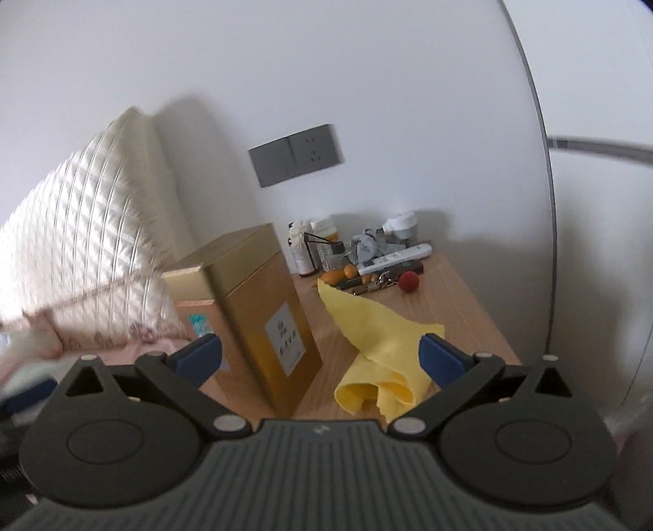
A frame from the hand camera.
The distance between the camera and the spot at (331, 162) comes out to 59 centimeters.
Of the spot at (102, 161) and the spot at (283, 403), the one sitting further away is the spot at (102, 161).
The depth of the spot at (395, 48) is 49 centimeters.
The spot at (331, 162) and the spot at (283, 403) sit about 46 centimeters from each other.
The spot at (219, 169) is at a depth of 62 centimeters.
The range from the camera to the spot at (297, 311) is 33 centimeters.
